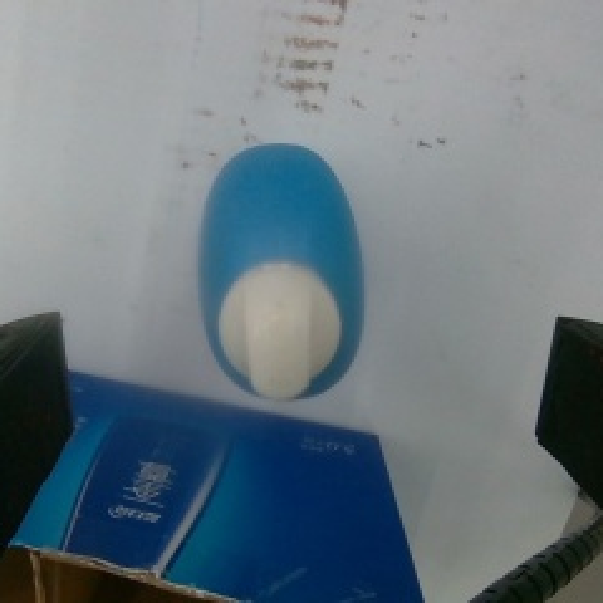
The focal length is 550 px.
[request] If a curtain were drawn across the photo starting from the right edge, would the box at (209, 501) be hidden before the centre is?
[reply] no
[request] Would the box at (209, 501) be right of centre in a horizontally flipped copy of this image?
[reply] yes
